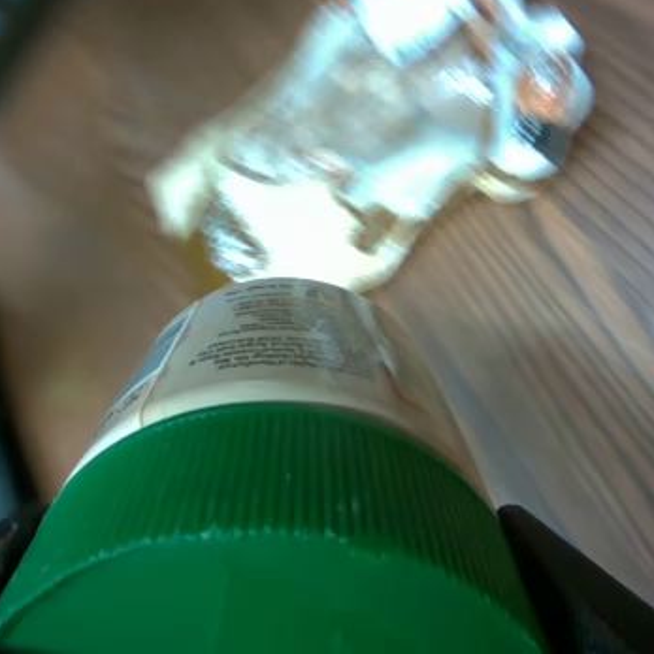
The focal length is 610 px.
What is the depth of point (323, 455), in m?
0.072
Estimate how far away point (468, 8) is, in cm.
24.5
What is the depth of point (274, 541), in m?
0.061
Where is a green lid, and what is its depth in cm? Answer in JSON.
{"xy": [266, 530], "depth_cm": 6.1}
